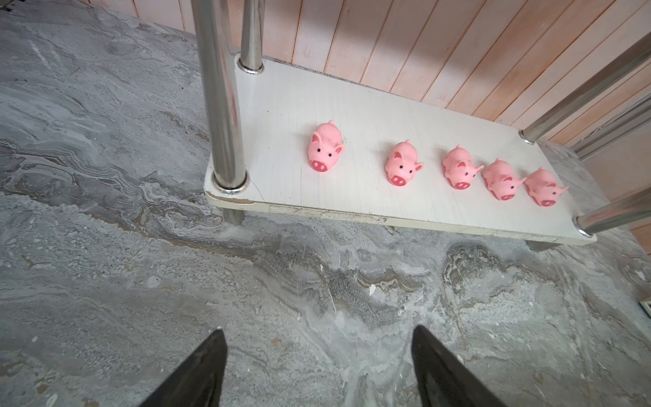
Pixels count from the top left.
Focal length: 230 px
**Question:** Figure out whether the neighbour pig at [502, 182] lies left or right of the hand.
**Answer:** Pretty sure it's right.

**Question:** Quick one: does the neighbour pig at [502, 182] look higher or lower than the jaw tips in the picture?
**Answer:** The neighbour pig at [502, 182] is higher in the picture.

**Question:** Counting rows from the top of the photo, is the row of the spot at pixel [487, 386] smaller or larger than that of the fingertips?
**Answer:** The row number is larger for the spot at pixel [487, 386].

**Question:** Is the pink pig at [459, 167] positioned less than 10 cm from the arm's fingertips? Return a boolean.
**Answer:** false

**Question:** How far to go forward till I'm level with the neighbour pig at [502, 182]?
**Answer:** Estimated 19.3 cm.

